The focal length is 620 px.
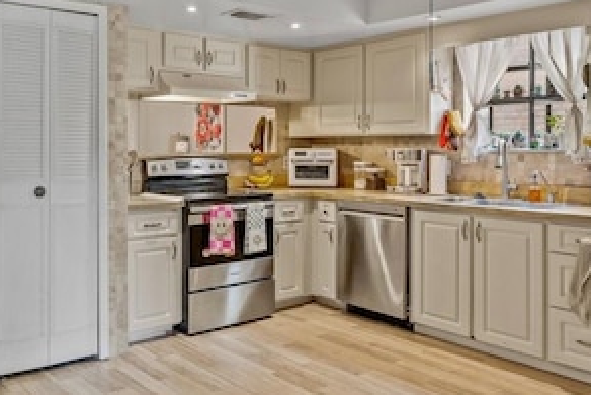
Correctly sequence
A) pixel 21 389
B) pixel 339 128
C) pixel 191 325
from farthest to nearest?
1. pixel 339 128
2. pixel 191 325
3. pixel 21 389

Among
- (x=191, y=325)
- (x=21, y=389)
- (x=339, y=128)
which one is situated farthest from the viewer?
(x=339, y=128)

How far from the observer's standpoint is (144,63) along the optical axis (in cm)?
419

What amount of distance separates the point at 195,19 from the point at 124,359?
224 cm

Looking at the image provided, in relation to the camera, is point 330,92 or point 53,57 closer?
point 53,57

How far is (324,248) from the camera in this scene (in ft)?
15.9

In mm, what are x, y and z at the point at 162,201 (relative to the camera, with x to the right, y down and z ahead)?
(-879, 21, 3962)

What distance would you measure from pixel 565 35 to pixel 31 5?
3274 millimetres

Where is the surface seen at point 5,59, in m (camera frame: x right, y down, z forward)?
(-1.59, -0.75, 3.17)

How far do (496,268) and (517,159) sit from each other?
0.96m

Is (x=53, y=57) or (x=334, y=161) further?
(x=334, y=161)

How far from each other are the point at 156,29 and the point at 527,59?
259 cm

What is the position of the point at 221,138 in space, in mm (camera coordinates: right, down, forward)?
(-609, -479, 4883)

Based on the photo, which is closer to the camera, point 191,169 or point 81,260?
point 81,260

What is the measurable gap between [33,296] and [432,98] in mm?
3036

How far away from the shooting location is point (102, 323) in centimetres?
368

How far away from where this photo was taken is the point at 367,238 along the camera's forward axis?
4523 mm

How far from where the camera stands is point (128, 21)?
153 inches

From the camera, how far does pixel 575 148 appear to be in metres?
4.12

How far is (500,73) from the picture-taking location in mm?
4456

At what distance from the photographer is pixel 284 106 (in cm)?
555

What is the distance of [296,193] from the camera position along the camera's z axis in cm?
484

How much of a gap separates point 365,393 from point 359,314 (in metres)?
1.47
